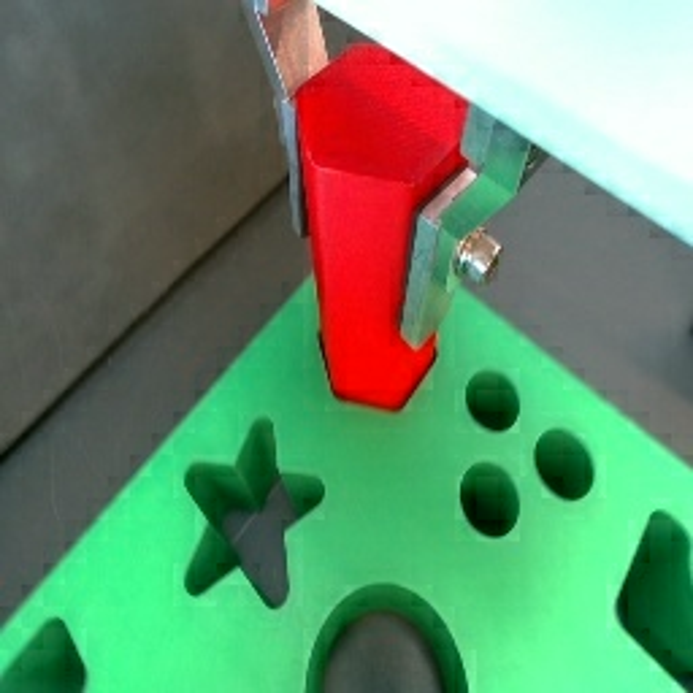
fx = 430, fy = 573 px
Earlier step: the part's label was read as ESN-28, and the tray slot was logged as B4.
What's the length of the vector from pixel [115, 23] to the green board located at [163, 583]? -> ~23.8 cm.
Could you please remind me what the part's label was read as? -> The part's label was read as ESN-28.
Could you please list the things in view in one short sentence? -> There is a red hexagonal block, a green board with shaped holes, metal gripper fingers with a bolt, and a pale, out-of-focus surface at the top right.
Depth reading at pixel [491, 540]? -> ~15.2 cm.
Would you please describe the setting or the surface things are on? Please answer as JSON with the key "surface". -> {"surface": "plain dark grey surface"}
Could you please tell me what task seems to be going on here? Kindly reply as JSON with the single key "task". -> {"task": "fitting a held block into a matching hole in a shape-sorting board, or lifting it out"}
